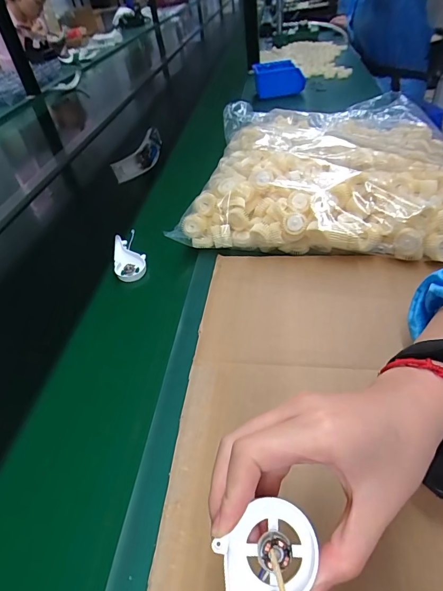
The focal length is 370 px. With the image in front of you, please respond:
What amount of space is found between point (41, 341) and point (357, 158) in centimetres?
112.9

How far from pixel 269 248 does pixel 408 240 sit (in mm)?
172

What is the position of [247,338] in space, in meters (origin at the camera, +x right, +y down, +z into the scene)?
(0.029, 0.047, 0.404)

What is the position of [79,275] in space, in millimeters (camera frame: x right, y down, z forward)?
(-497, -72, 1286)

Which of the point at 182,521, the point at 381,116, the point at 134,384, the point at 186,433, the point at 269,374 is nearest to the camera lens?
the point at 182,521

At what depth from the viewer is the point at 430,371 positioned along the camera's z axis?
0.232m

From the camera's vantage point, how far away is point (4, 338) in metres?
1.165

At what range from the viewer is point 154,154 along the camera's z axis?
2.713 feet

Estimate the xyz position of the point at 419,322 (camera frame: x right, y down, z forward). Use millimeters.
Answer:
(186, 25, 345)

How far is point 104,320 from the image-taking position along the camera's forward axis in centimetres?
60.5

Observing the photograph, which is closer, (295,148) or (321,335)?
(321,335)

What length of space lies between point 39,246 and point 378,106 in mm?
1074

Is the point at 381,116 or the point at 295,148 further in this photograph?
the point at 381,116

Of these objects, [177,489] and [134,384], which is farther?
[134,384]

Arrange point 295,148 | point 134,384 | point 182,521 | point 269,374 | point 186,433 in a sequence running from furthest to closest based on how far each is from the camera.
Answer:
point 134,384, point 295,148, point 269,374, point 186,433, point 182,521

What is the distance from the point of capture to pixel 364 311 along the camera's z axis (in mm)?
415

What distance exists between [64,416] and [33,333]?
2.390 ft

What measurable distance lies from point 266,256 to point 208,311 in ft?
0.415

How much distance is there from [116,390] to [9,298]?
80.5 cm

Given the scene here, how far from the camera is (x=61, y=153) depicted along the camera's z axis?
5.188 feet

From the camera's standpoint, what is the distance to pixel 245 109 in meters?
0.768

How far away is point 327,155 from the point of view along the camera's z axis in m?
0.531

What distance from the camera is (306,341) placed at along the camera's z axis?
394mm
